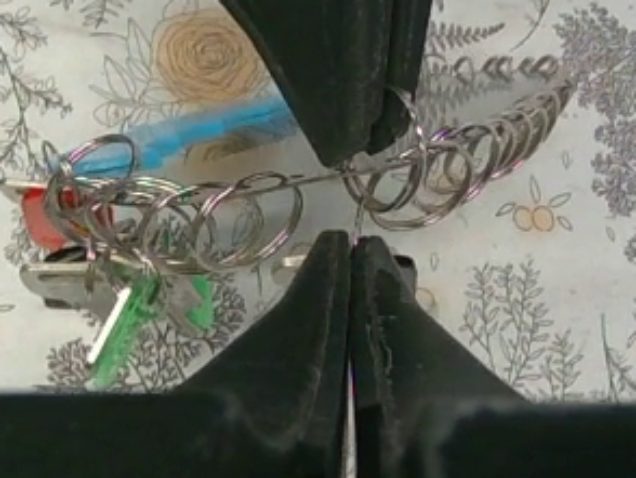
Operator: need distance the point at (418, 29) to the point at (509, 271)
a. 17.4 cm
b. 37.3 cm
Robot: a
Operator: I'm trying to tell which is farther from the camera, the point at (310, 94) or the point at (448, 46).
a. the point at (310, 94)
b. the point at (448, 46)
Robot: b
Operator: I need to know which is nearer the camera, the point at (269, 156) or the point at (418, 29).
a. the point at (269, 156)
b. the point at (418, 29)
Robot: b
